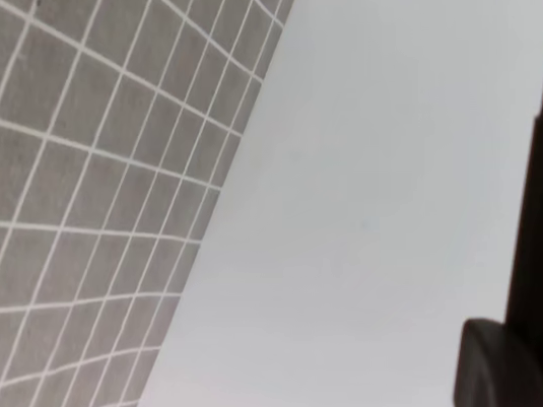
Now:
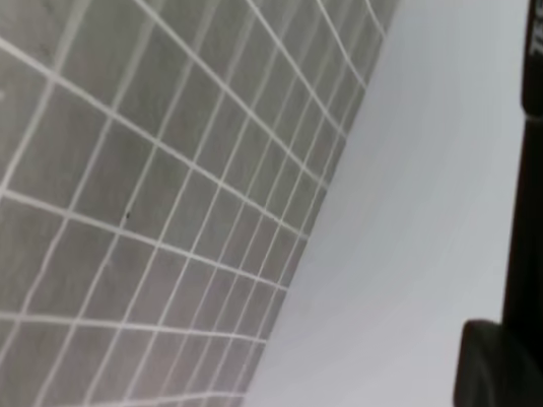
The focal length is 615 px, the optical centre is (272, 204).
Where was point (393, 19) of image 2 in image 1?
out of view
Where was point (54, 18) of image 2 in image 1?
out of view
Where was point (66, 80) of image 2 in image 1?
out of view
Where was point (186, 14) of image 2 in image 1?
out of view
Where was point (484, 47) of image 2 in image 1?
out of view
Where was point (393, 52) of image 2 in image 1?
out of view
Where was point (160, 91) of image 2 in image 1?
out of view
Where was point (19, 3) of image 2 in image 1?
out of view
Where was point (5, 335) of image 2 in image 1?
out of view
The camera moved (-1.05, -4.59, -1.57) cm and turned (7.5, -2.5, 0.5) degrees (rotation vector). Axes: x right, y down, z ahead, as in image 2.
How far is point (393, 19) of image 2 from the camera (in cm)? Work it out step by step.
In image 1: out of view, so can't triangulate
Depth by eye ~ 56.9 cm
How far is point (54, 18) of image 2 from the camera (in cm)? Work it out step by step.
In image 1: out of view, so can't triangulate
Depth by eye ~ 28.2 cm
